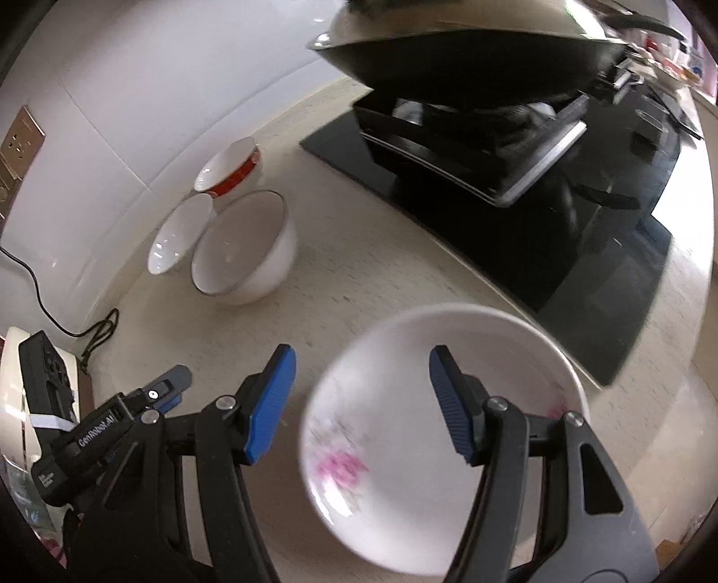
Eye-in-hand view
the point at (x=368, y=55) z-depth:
0.137 m.
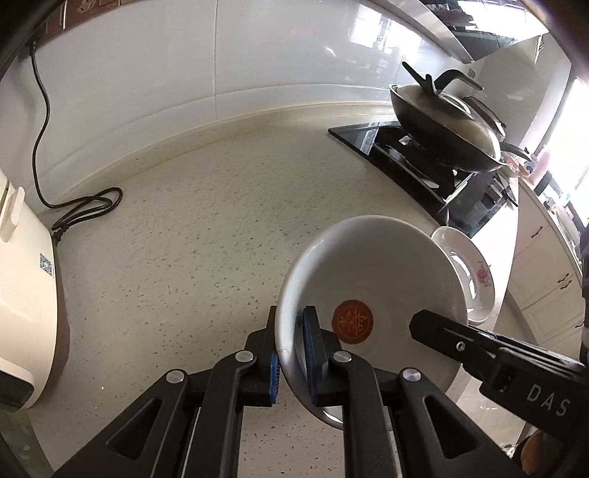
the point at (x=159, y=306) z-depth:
0.202 m.
